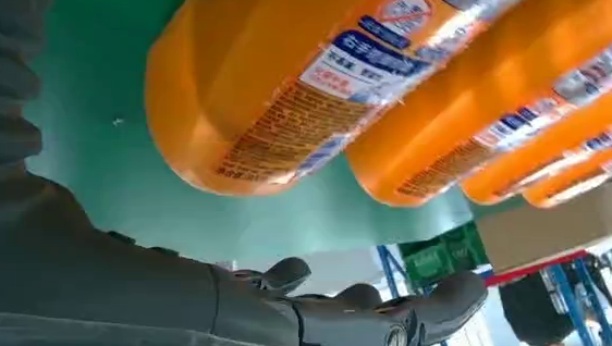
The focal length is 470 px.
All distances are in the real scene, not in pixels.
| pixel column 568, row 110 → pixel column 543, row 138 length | 81 mm |
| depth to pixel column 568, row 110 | 236 mm |
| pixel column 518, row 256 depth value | 823 mm |
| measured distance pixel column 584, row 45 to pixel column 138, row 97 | 219 mm |
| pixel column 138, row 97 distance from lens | 256 mm |
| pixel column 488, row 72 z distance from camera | 224 mm |
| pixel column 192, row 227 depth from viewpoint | 479 mm |
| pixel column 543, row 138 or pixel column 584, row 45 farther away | pixel column 543, row 138 |
